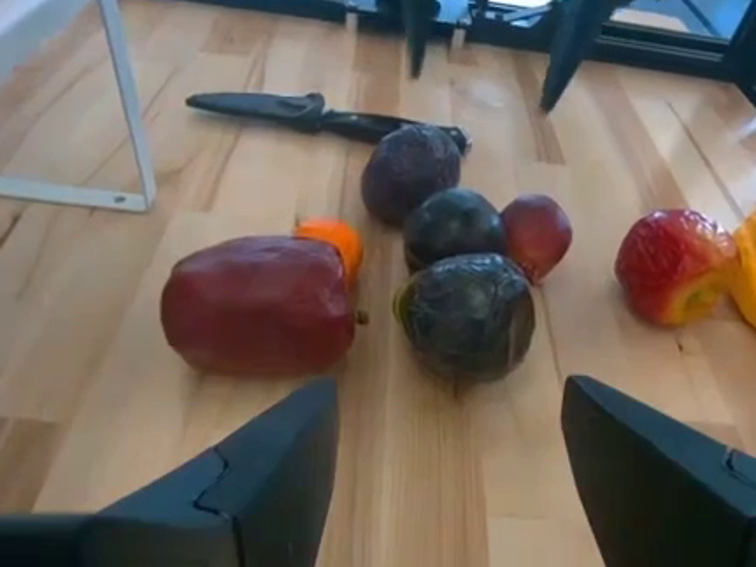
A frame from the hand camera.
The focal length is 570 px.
[request] To list the red fruit at pixel x=535, y=220 ahead of the maroon fruit at pixel x=255, y=299 when naming things across the image from one edge to the other, which edge, left or right, do you begin at?
[reply] right
[request] Looking from the camera, should the label 'the maroon fruit at pixel x=255, y=299 is on the left of the red fruit at pixel x=535, y=220' be rejected?
[reply] no
[request] Sweeping upward from the bottom border of the picture, would the maroon fruit at pixel x=255, y=299 be reached after the dark fruit at pixel x=411, y=171?
[reply] no
